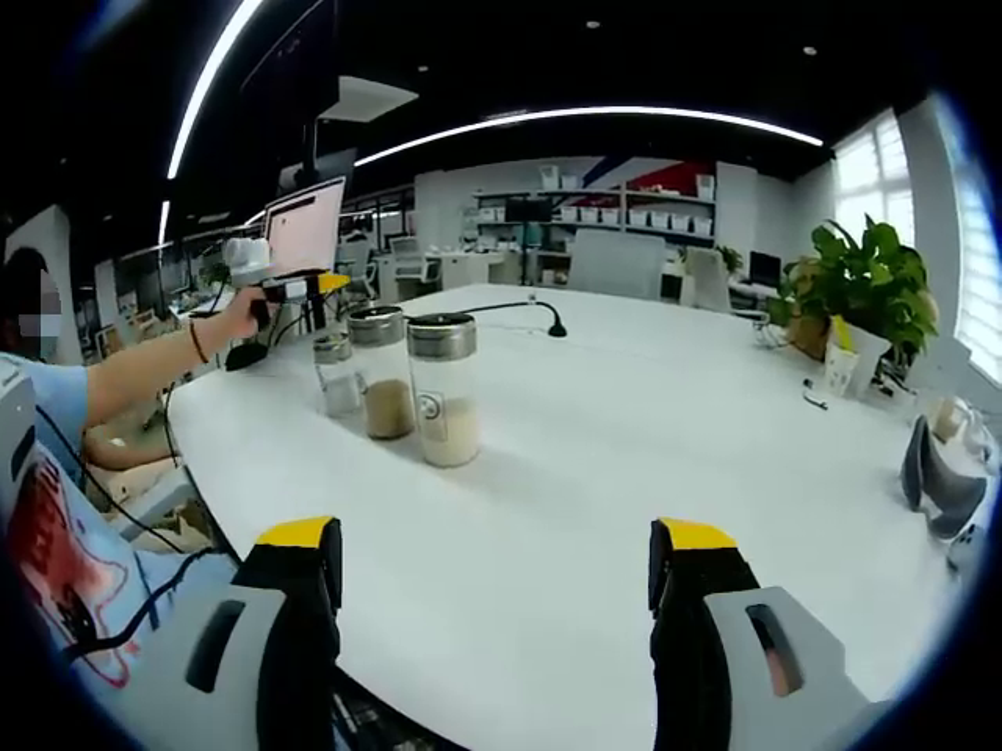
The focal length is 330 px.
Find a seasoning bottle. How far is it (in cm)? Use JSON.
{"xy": [443, 337], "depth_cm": 23.8}
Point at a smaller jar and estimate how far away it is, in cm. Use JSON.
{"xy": [332, 351], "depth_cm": 32.9}
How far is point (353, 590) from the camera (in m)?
0.158
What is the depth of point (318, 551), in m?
0.075
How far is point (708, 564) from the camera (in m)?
0.068
